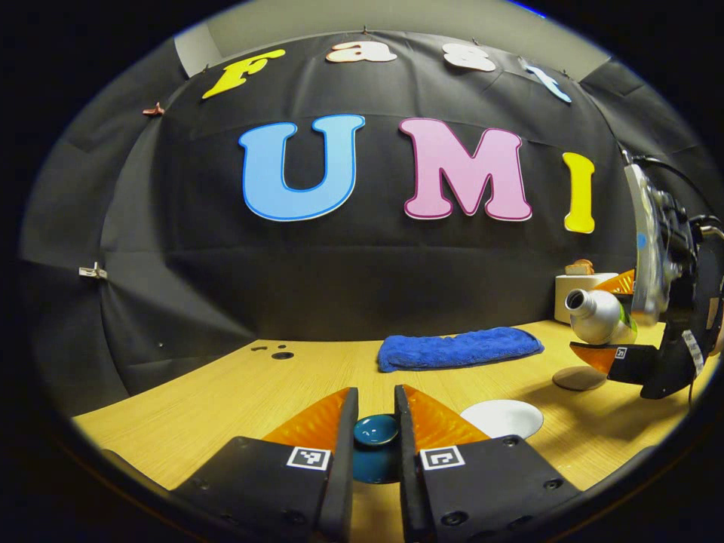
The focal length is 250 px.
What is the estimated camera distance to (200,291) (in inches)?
23.03

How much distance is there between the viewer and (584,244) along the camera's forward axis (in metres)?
0.557

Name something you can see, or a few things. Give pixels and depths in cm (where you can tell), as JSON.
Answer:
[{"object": "deep blue towel", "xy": [458, 348], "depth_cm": 46.3}, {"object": "coaster", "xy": [576, 378]}, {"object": "teacup lid", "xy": [378, 431], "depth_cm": 8.3}]

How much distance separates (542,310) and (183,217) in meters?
1.131

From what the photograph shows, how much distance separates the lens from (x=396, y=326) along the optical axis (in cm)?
62.8

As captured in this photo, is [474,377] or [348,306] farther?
[348,306]

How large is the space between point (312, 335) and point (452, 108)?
2.760 feet

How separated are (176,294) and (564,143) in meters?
1.367

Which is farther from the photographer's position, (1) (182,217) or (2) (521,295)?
(2) (521,295)

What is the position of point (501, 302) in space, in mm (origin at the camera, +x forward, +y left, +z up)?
(614, -396, -101)

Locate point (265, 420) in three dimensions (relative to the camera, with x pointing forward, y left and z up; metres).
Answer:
(0.243, 0.131, -0.217)

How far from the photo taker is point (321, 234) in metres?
0.577

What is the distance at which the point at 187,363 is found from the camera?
22.02 inches

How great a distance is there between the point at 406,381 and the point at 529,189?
0.657 m

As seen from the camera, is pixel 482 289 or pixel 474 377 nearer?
pixel 474 377

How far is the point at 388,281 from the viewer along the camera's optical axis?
604mm

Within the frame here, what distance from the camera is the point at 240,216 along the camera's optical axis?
1.808ft

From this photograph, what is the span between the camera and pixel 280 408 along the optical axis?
282 mm
